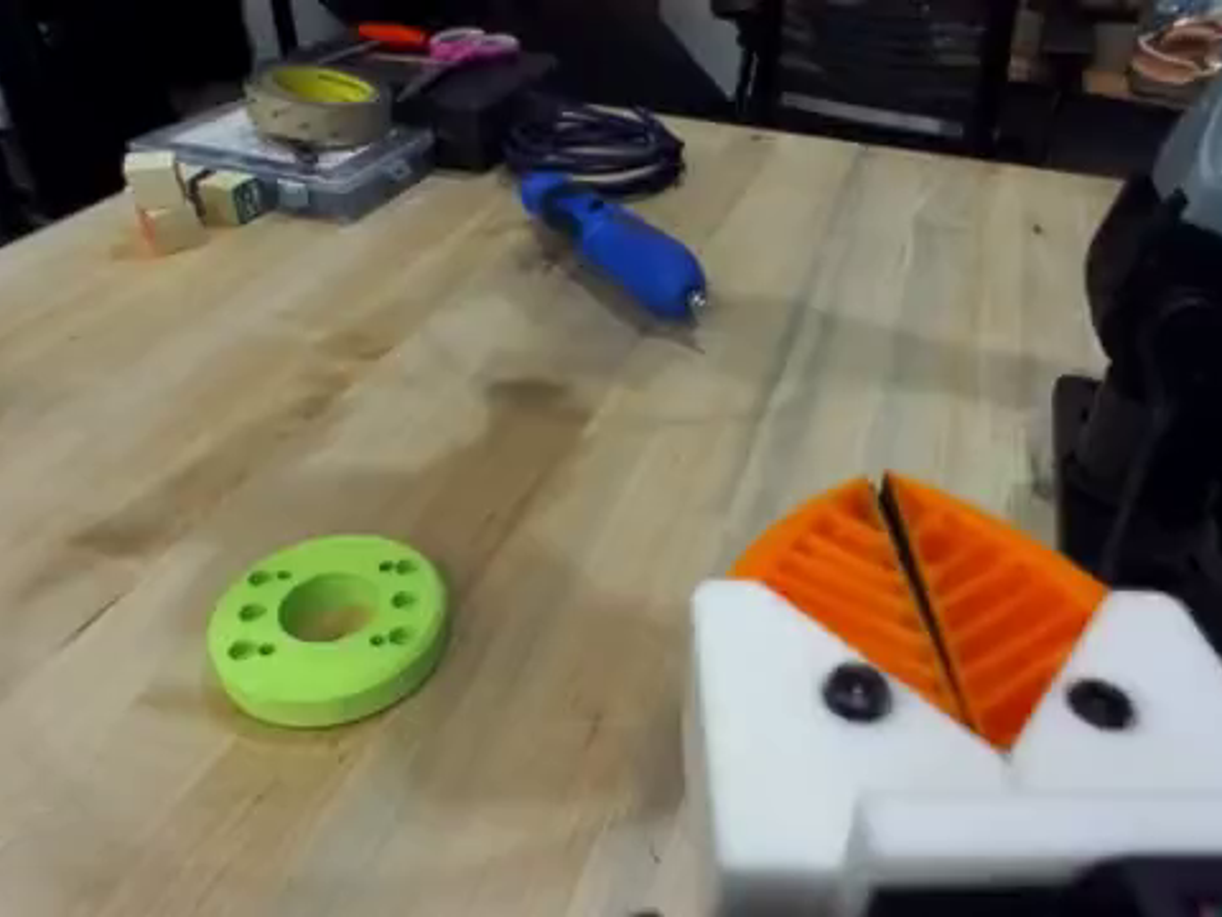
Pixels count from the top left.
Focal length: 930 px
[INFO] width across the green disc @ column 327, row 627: 9 cm.
